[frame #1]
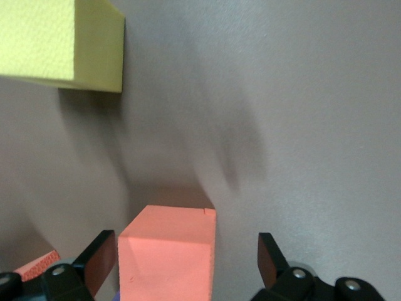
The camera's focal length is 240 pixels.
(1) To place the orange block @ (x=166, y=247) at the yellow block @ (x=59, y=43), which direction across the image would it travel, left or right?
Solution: left
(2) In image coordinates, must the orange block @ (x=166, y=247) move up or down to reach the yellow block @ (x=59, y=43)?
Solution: up
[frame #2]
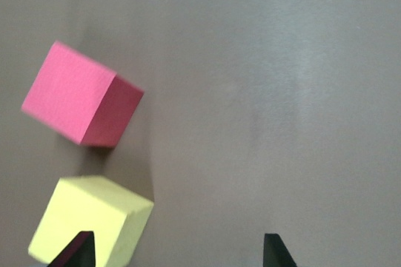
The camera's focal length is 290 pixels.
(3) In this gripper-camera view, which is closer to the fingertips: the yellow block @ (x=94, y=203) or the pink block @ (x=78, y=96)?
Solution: yellow block
